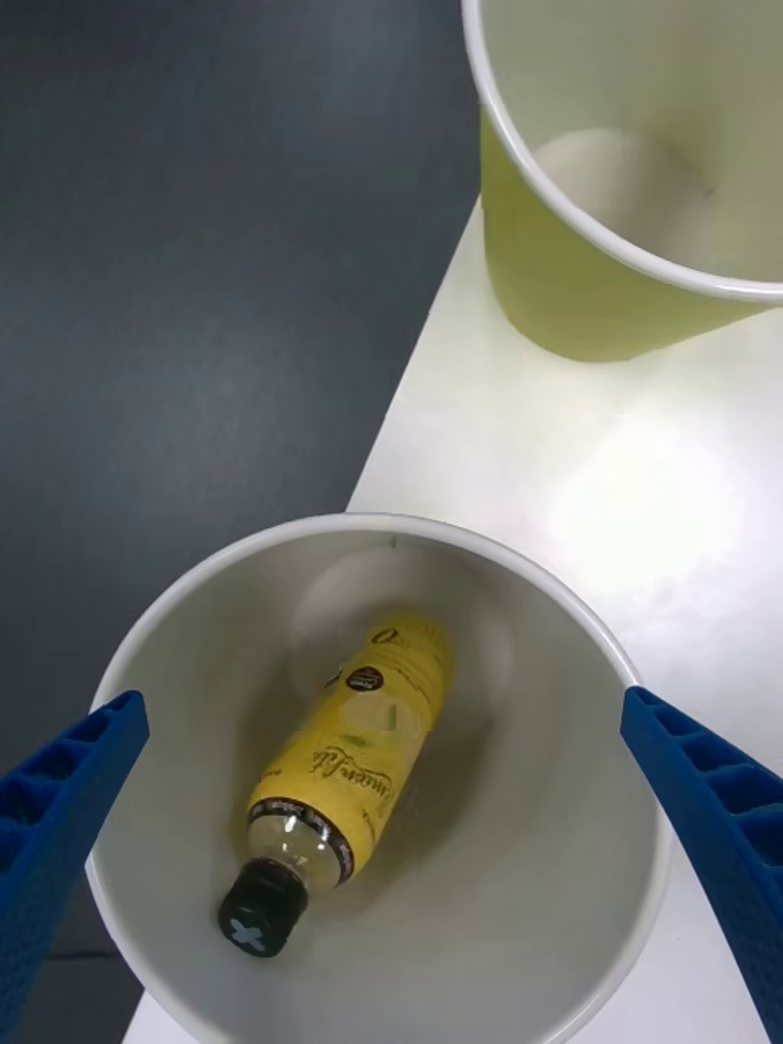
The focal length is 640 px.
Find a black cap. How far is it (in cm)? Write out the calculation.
Location: (265, 904)
Edge pixels: (231, 889), (293, 926)
Span in pixels = √((293 - 231)² + (926 - 889)²) = 72 px
Actual span ≈ 2.7 cm
Distance from the camera = focal length · actual span / span in pixels = 640 · 2.7 / 72 = 24.0 cm
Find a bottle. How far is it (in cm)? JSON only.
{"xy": [333, 791], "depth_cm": 25.9}
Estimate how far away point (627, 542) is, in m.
0.43
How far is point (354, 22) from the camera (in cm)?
113.7
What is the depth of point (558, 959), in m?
0.24
